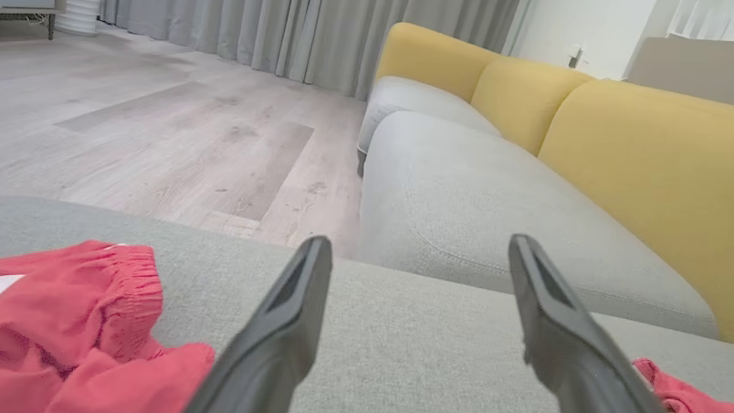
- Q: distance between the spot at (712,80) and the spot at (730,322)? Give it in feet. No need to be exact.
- About 3 ft apart.
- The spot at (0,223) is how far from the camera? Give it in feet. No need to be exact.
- It's about 1 ft away.
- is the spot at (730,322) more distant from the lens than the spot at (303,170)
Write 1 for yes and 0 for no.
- 0
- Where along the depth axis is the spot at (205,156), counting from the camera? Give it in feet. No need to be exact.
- The camera is 5 ft from the spot at (205,156).
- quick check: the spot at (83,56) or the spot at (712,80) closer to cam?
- Closer: the spot at (712,80)
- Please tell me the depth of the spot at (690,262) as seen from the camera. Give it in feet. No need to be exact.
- That's 3 ft.
